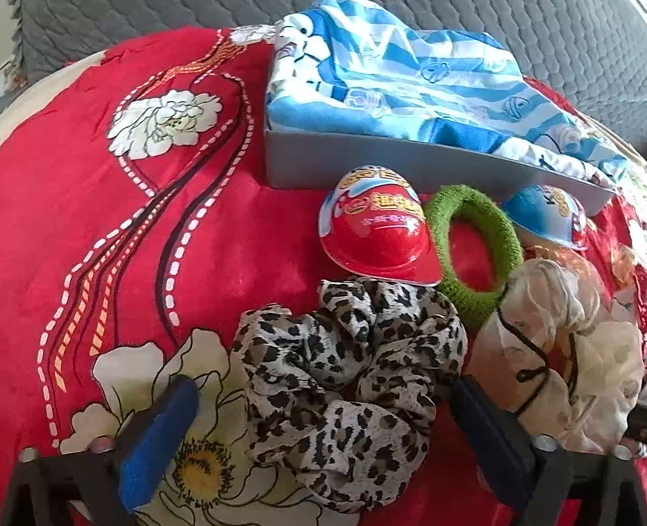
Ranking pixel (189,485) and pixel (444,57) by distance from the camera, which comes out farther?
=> pixel (444,57)
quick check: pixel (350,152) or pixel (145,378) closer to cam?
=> pixel (145,378)
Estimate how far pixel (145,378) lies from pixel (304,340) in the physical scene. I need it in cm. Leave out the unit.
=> 6.6
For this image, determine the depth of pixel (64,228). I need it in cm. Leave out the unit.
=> 12.4
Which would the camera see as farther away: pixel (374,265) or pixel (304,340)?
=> pixel (374,265)
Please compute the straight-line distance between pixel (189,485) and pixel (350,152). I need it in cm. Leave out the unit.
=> 16.4
